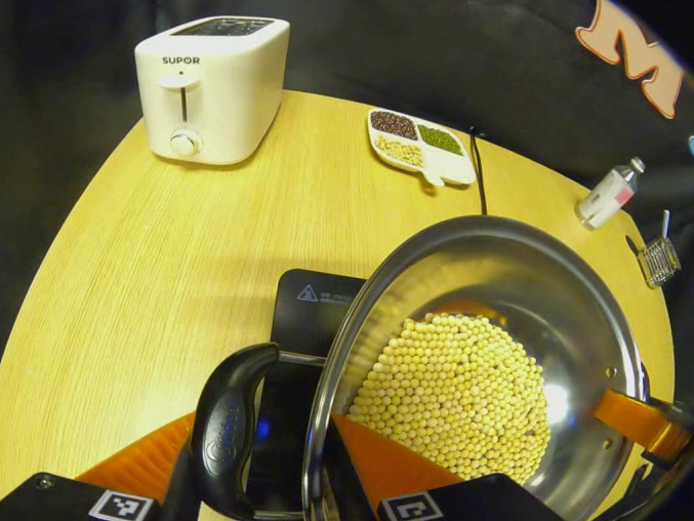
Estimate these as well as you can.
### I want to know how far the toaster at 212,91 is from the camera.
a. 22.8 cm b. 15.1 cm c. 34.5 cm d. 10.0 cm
a.

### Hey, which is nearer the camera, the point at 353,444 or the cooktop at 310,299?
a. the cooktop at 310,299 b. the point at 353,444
b.

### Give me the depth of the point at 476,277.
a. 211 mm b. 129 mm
a.

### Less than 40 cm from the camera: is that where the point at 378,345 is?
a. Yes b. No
a.

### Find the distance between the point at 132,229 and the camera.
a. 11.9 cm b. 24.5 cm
b.

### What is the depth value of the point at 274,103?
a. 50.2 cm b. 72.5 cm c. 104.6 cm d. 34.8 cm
d.

